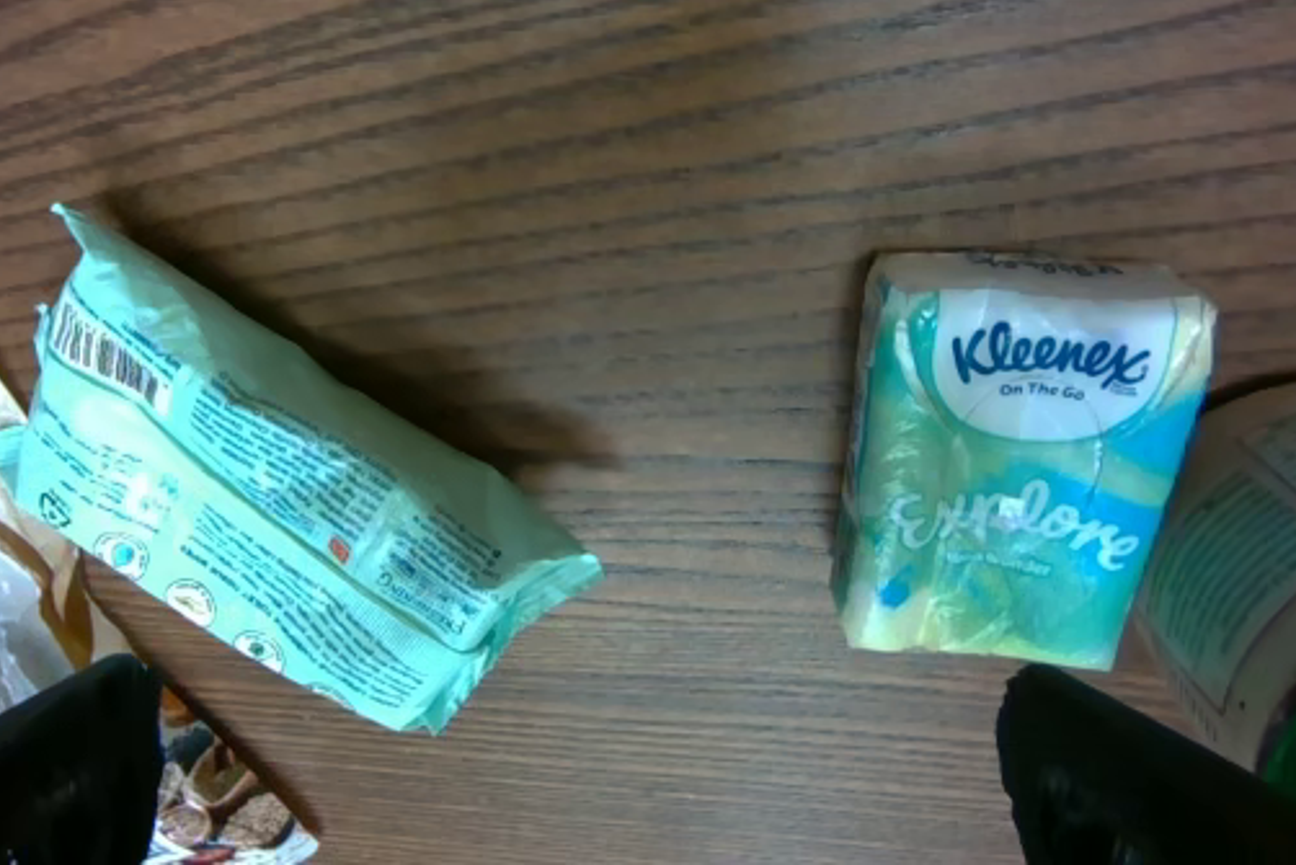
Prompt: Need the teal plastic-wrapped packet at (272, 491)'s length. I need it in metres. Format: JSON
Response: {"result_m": 0.113}

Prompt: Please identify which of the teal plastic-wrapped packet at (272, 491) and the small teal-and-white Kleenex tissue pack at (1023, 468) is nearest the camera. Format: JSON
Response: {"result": "small teal-and-white Kleenex tissue pack"}

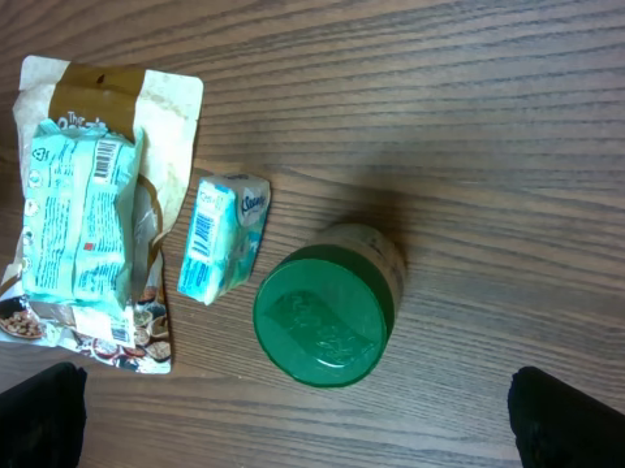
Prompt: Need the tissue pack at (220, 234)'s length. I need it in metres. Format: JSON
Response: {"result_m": 0.079}

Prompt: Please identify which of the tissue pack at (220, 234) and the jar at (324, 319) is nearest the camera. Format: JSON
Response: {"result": "jar"}

